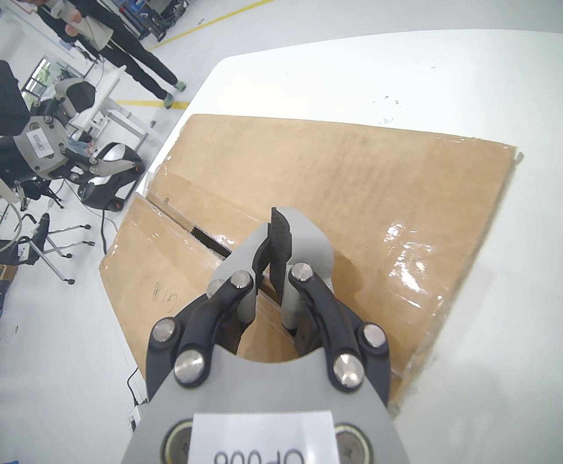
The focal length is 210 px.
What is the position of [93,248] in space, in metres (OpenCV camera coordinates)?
(-1.809, 0.243, 2.084)

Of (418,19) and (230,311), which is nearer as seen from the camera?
(230,311)

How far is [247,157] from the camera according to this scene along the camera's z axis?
17.5 cm

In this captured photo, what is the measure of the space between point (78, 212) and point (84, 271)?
41.35 inches

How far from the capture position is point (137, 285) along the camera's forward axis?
0.642 feet

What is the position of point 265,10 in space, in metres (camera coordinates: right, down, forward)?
(-0.066, -2.213, 2.040)

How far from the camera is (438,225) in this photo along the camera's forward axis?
9.1 cm

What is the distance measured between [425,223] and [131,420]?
1.614 m

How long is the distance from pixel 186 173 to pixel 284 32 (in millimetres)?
2169

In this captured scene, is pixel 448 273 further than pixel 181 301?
No

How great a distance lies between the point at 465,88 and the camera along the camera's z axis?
0.251 m

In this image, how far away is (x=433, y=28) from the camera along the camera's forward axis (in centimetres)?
97.5

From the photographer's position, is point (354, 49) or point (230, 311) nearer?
point (230, 311)

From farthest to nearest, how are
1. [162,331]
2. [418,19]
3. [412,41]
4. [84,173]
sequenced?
[418,19]
[412,41]
[84,173]
[162,331]

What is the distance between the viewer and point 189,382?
0.172 feet

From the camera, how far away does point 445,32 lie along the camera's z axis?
28.8 cm

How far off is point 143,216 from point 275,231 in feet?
0.603

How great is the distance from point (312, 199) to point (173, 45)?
15.076 feet

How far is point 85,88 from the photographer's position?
262mm

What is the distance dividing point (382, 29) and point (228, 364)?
1.762m

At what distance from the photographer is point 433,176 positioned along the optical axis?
3.85 inches

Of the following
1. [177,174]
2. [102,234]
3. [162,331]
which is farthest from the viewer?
[102,234]

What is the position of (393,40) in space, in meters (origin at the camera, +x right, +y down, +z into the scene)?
(0.212, -0.318, 0.335)
